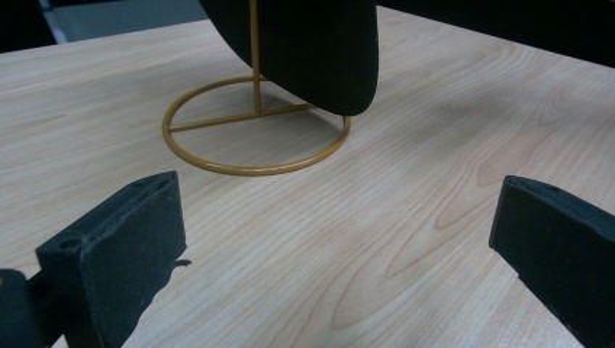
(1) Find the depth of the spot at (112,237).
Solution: Seen from the camera, the spot at (112,237) lies at a depth of 6.1 cm.
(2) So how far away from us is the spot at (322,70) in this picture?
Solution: The distance between the lens and the spot at (322,70) is 21.1 cm.
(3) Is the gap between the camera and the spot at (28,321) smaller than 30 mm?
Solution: no
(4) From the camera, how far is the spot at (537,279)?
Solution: The camera is separated from the spot at (537,279) by 7.3 cm.
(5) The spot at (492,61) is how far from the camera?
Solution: From the lens, the spot at (492,61) is about 40.6 cm away.
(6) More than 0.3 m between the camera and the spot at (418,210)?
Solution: no
